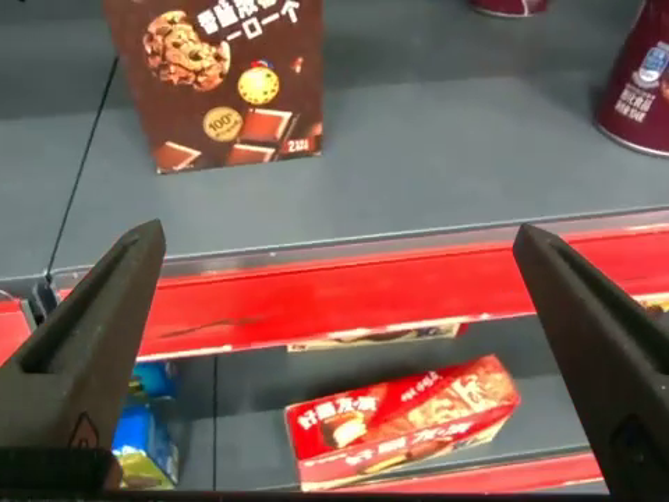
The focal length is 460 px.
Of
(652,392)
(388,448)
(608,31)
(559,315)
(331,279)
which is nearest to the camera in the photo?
(652,392)

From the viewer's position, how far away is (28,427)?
0.06 m

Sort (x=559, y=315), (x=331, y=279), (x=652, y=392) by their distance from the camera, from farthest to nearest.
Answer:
(x=331, y=279), (x=559, y=315), (x=652, y=392)

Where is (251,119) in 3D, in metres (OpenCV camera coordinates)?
(-0.041, -0.065, 0.222)

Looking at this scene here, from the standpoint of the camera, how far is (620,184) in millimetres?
232

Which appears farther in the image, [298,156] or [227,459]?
[227,459]

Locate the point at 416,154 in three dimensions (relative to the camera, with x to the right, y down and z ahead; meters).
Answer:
(0.043, -0.052, 0.247)

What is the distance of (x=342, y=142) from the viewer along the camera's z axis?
0.830 ft

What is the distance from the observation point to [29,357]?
7.4cm

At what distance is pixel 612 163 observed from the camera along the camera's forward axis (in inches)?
9.57

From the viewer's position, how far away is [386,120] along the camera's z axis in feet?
0.87

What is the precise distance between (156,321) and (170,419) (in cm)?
36.9

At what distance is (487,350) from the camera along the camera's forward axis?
584mm

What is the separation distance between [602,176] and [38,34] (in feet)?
1.33

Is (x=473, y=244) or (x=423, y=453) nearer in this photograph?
(x=473, y=244)

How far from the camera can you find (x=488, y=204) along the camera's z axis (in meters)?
0.22

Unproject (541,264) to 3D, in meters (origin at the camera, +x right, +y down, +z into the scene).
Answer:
(0.050, 0.003, 0.112)

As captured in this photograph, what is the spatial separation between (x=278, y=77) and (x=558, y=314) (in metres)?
0.16

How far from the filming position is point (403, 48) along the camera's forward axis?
0.32 metres

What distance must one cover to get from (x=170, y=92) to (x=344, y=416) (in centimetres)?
34.8

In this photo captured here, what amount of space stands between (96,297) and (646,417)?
0.333 ft

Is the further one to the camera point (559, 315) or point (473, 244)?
point (473, 244)

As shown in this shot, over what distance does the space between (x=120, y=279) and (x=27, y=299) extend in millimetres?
139
